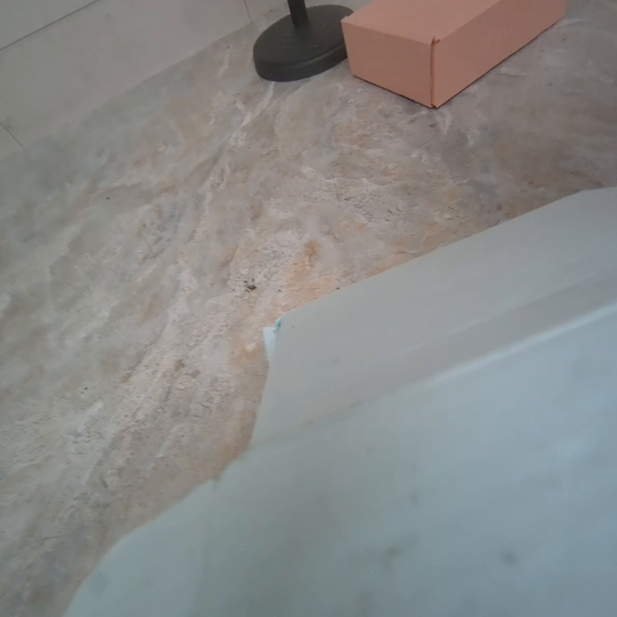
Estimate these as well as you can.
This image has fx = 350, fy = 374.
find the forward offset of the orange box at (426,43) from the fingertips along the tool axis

That'd be 231 millimetres.

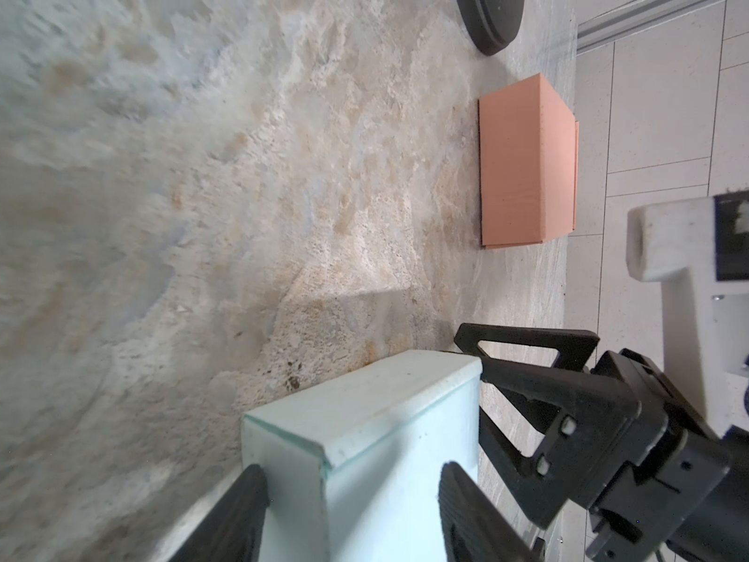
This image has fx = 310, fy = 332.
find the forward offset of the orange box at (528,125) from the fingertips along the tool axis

That'd be 175 millimetres.

